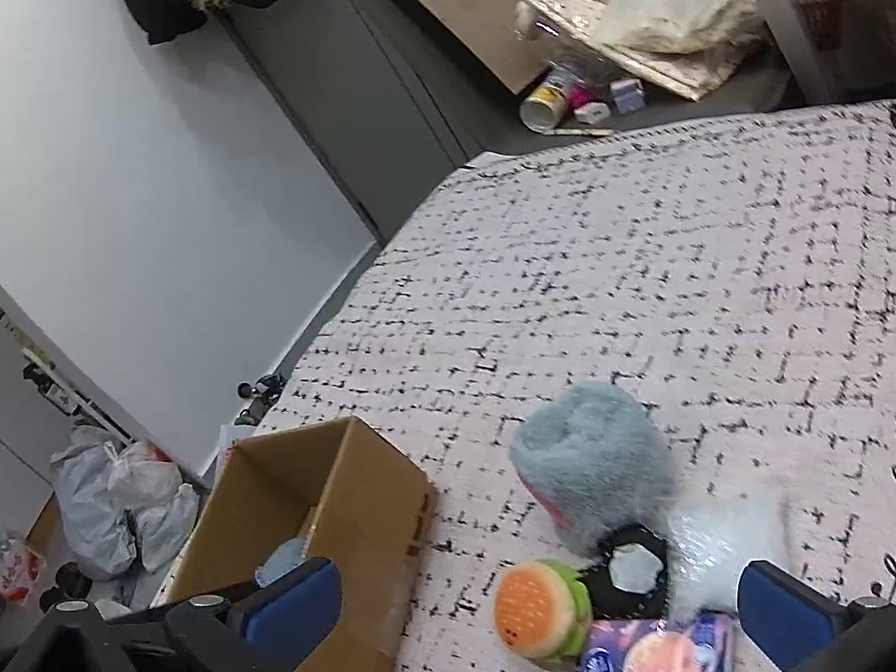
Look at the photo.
[request] I'd like to know the width of the fluffy blue toy. Give it in m.
[reply] 0.075 meters
[request] Can you see whether the fluffy blue toy or the tissue packet is farther from the camera?
[reply] The fluffy blue toy
[request] Let me check the distance from the fluffy blue toy at (591, 456) to the tissue packet at (642, 670). Give it in m.
[reply] 0.111 meters
[request] the depth at the cardboard box at (333, 483)? Give it in m.
[reply] 0.361 meters
